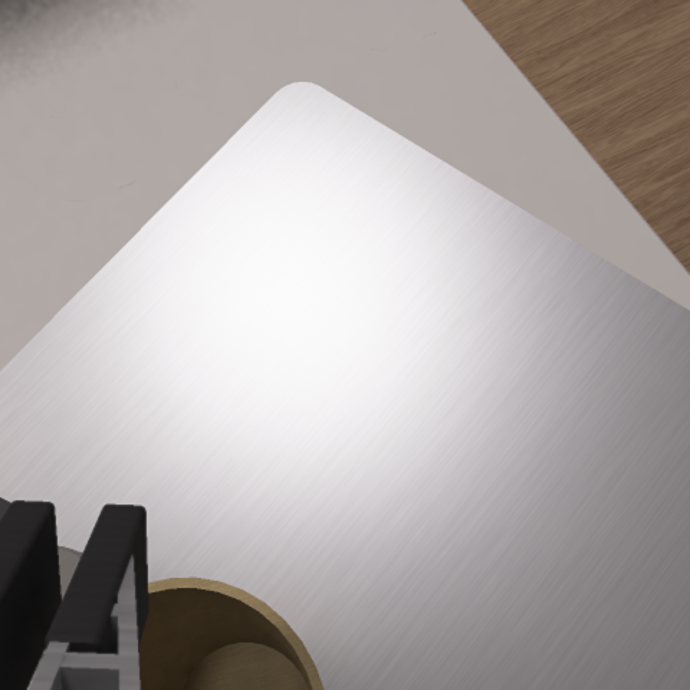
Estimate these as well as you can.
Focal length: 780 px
<question>Please report the left/right offset of the spot at pixel (315, 329) from the gripper.</question>
<answer>42 millimetres to the right.</answer>
<question>How far off are the gripper fingertips from the spot at pixel (345, 200)?</question>
<answer>294 millimetres.</answer>
<question>How much should the hand move up or down, in its own frame, to line up with the spot at pixel (128, 51)?</question>
<answer>78 millimetres up.</answer>
